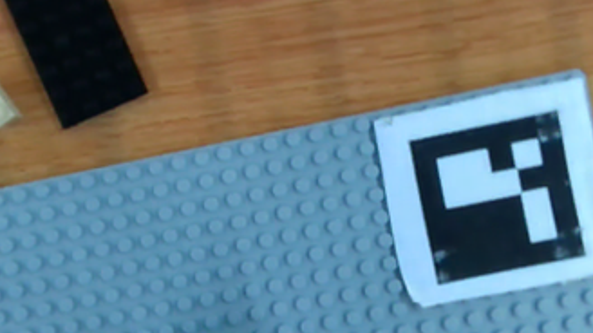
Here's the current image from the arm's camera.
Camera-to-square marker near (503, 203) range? It's 28.3 centimeters away.
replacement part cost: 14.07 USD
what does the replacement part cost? 14.07 USD
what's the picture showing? A grey studded baseplate with a black-and-white square marker on it, lying on a wooden surface near a black studded piece and the edge of a pale object.
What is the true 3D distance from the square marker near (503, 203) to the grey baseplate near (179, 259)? My estimate is 11.1 centimeters.
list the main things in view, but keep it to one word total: Baseplate
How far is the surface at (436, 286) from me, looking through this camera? 28.3 centimeters.
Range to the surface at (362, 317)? It's about 28.3 centimeters away.
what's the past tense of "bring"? Brought
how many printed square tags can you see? There is one printed square tag.
